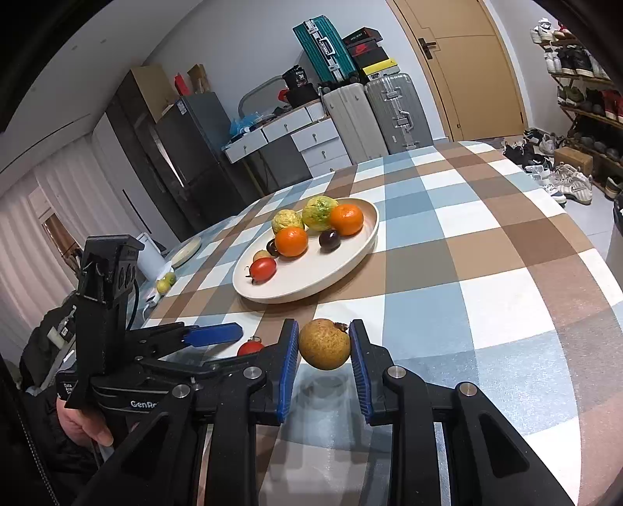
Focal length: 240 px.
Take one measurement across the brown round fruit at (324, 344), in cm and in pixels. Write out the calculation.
Real size ≈ 2.7 cm
Opposite edges: (324, 318), (324, 370)
Size in pixels = 370 - 318 = 52 px
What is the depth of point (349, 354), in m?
0.116
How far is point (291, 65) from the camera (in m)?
1.588
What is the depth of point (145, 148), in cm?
192.5
